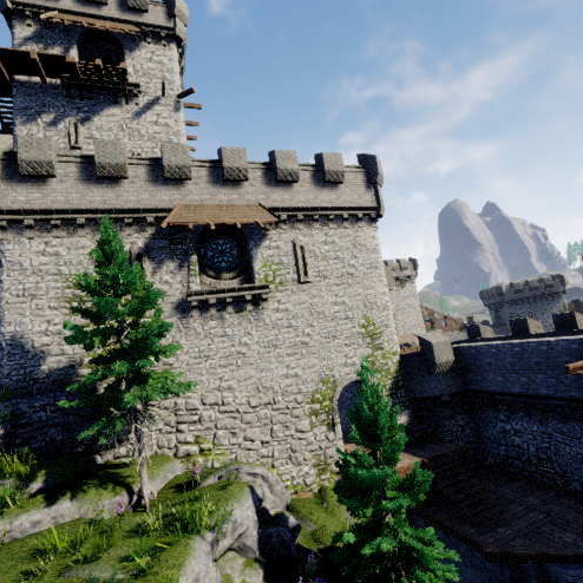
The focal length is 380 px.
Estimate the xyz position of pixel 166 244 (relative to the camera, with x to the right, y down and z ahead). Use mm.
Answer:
(-6268, -2414, 19665)

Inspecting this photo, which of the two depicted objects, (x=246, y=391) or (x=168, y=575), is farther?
(x=246, y=391)

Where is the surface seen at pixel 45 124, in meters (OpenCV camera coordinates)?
(-15.12, -10.38, 24.09)

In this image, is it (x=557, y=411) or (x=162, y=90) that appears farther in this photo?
(x=162, y=90)

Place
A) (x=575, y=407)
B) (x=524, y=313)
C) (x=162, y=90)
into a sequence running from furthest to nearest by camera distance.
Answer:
(x=524, y=313)
(x=162, y=90)
(x=575, y=407)

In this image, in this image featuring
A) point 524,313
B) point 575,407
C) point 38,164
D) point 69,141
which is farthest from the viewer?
point 524,313

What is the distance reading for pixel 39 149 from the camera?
17.8 metres

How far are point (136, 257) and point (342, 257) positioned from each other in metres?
11.3

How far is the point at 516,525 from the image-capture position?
15.3 meters

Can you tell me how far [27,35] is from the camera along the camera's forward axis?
24.7 m

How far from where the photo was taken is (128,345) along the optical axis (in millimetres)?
14914

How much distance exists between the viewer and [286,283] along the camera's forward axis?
836 inches

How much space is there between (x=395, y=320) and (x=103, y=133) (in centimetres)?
4790

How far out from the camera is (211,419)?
720 inches

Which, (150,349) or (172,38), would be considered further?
(172,38)

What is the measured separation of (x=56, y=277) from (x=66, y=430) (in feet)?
21.7

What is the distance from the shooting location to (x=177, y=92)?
2709 cm

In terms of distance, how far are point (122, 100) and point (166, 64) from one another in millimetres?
4510

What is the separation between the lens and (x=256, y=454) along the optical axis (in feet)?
60.9

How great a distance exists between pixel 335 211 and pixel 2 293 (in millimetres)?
16761

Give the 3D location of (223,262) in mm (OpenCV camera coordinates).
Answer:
(-3696, -1644, 21231)

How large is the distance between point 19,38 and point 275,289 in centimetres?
2307

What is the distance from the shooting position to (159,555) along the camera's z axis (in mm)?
10403
